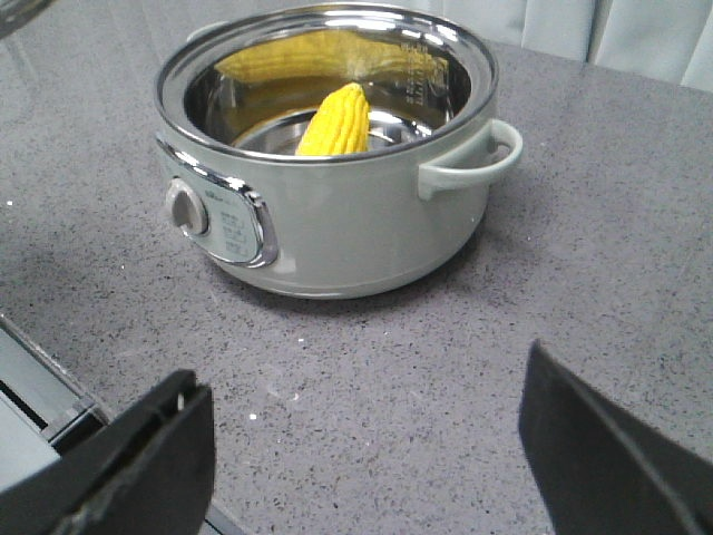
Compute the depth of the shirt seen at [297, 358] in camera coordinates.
I don't see any shirt in this image.

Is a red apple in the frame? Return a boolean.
False

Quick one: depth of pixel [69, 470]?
Approximately 77 millimeters.

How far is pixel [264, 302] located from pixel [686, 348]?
Around 292 millimeters, point to point.

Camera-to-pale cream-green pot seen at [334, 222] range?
The pale cream-green pot seen at [334, 222] sits about 332 millimeters away.

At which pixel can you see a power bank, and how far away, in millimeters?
I can't spot any power bank.

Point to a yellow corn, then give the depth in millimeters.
[334, 119], 421 millimeters

